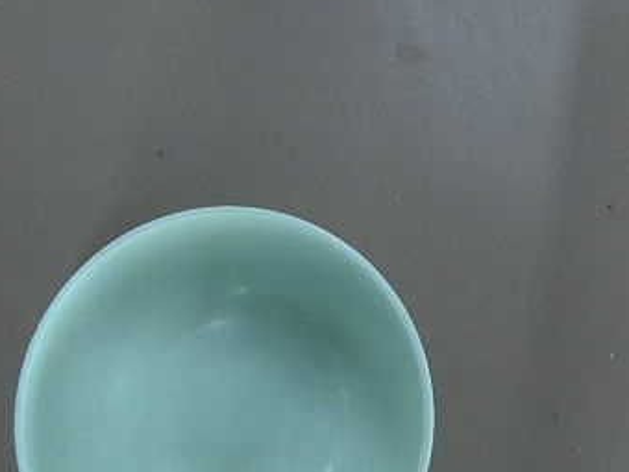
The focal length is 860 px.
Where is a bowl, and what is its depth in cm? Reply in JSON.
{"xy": [226, 397], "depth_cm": 32.6}
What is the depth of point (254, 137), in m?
0.353
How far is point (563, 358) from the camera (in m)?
0.333
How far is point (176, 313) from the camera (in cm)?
32.3
